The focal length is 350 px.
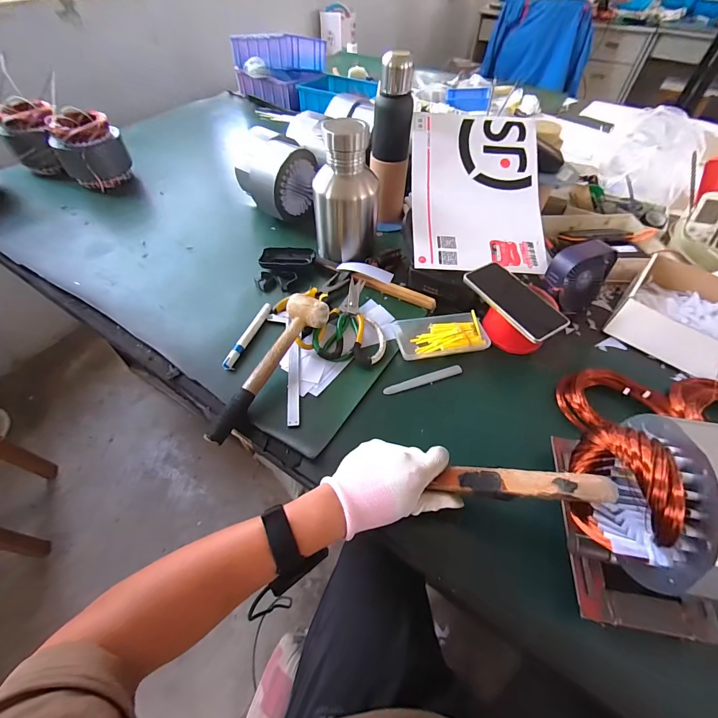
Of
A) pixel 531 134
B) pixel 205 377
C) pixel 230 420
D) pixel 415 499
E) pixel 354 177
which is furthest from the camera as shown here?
pixel 531 134

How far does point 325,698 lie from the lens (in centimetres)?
42.6

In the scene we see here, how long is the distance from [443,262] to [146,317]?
0.544 meters

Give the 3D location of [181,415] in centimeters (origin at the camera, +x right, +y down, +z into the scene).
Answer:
(-69.3, 22.0, 136.4)

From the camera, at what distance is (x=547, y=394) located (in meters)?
0.541

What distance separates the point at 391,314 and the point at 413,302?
52 millimetres

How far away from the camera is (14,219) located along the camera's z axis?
84.8 centimetres

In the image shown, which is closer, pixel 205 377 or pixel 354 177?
pixel 205 377

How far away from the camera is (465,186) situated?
671 millimetres

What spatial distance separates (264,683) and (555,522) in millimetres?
487

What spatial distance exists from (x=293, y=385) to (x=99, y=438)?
1.149m

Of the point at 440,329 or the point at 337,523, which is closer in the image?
the point at 337,523

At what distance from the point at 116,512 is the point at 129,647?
44.50 inches

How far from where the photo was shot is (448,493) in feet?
1.297

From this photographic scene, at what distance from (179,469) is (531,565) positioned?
116.8cm

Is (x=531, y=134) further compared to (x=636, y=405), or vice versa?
(x=531, y=134)

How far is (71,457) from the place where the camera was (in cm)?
123.4

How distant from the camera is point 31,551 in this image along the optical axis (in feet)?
3.608

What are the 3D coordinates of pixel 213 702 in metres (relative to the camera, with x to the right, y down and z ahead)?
(-0.373, 0.879, 0.896)

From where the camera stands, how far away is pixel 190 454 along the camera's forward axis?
1235 millimetres

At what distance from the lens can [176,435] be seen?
4.240 feet

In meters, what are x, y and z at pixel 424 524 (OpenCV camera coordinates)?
(0.089, 0.226, 0.478)

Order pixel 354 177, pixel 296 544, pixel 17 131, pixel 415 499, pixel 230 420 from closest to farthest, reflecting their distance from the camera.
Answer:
pixel 296 544, pixel 415 499, pixel 230 420, pixel 354 177, pixel 17 131
